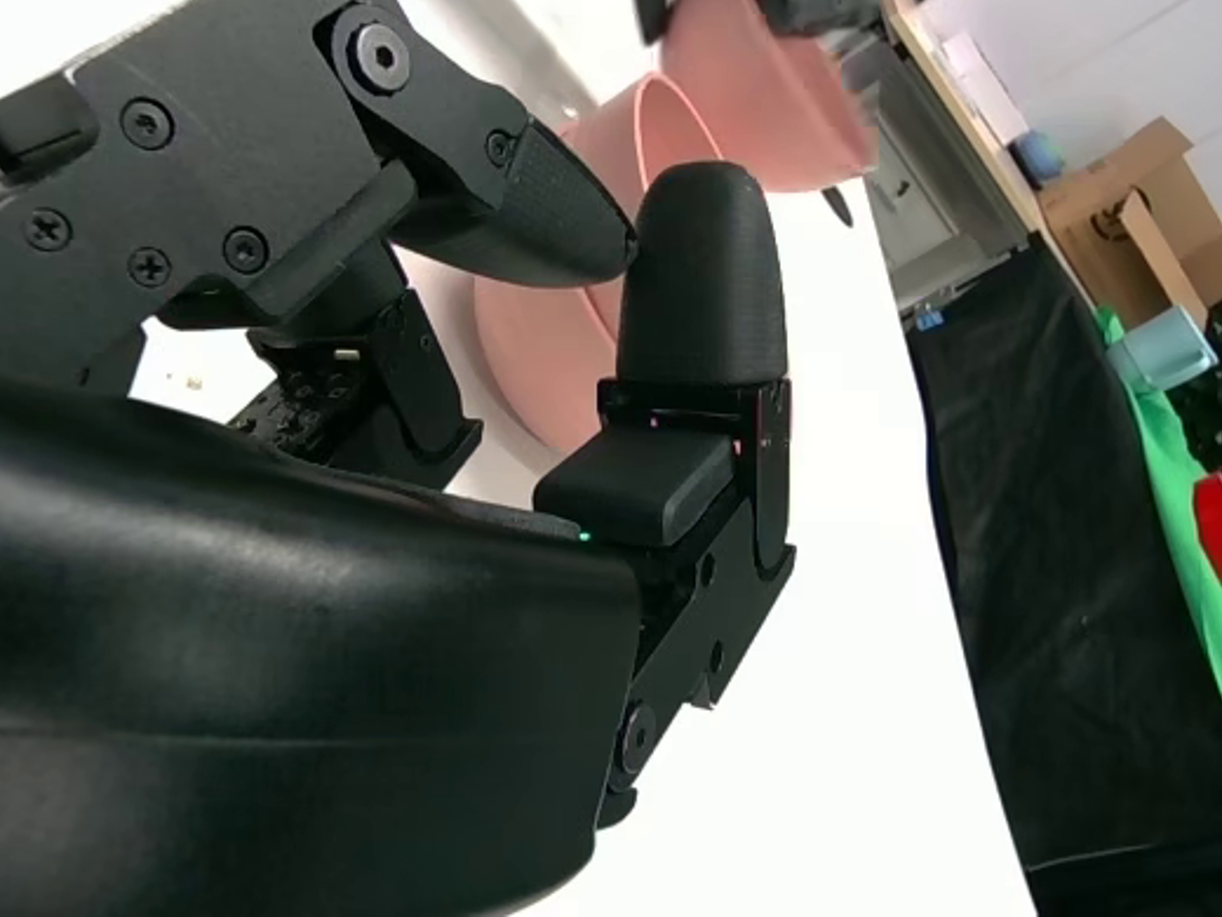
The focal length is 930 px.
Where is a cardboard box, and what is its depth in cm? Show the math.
Location: (1136, 224)
Edges: (1102, 158), (1204, 325)
Size in the image = √((1204 - 1102)² + (325 - 158)²) = 196 px
Real size ≈ 41.4 cm
Depth = focal length × real size / size in the image = 930 × 41.4 / 196 = 196.4 cm
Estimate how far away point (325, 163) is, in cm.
8.0
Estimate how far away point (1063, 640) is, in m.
0.788
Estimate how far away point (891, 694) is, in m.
0.421
